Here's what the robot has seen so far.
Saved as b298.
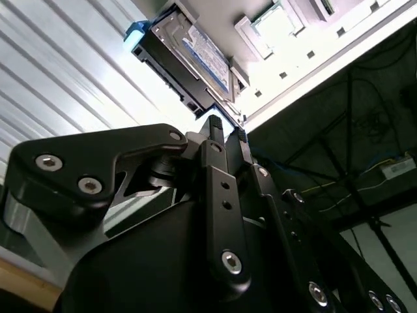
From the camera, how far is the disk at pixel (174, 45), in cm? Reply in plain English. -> 18.5 cm from the camera.
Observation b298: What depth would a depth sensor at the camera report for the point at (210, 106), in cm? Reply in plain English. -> 19.8 cm, roughly.
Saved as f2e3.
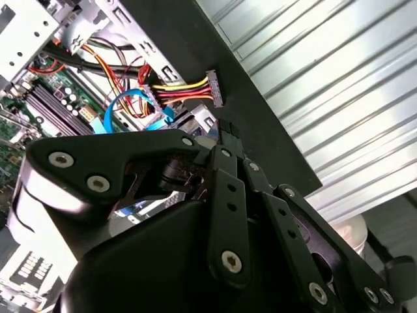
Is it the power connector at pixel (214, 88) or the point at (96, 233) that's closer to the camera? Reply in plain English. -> The point at (96, 233) is closer.
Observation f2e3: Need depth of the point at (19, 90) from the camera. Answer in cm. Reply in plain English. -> 31.7 cm or so.
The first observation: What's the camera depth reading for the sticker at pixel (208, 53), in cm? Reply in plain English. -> It's about 25.0 cm away.
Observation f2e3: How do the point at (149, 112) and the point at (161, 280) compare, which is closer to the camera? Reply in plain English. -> The point at (161, 280) is closer.
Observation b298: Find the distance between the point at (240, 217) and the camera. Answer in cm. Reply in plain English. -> I'd say 8.3 cm.
